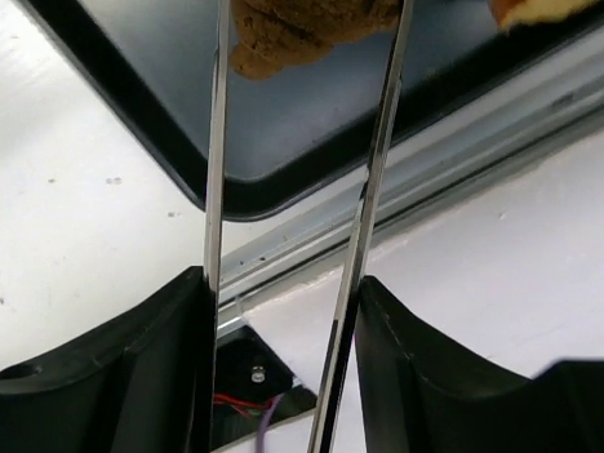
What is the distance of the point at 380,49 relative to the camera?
0.271 meters

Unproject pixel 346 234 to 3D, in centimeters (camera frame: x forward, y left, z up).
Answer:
(34.5, -3.0, -0.5)

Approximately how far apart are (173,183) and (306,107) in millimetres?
94

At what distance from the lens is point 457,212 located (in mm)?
325

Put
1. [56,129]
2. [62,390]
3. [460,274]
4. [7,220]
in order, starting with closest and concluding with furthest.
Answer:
[62,390], [56,129], [7,220], [460,274]

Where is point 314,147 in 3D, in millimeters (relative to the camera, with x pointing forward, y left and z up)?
(300, -7, 46)

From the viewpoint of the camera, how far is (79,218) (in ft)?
1.051

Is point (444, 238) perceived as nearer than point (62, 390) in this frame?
No

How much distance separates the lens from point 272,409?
0.422m

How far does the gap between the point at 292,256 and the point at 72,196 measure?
0.477ft

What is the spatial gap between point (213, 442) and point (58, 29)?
0.351 metres

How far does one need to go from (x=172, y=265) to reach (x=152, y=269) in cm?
1.4

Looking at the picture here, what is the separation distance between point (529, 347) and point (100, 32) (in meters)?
0.372

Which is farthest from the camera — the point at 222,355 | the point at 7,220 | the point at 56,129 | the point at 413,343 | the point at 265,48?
the point at 222,355

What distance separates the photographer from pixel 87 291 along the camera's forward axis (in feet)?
1.152

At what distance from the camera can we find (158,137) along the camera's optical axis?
27.8 centimetres

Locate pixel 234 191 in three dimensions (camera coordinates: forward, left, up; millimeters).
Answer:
(307, 41, 21)

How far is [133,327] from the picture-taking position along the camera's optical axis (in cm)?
9.8

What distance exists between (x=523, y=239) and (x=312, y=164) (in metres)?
0.155

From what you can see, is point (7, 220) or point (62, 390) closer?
point (62, 390)

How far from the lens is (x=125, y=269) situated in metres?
0.343

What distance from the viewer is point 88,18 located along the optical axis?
25.7 cm

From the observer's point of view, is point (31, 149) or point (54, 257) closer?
point (31, 149)
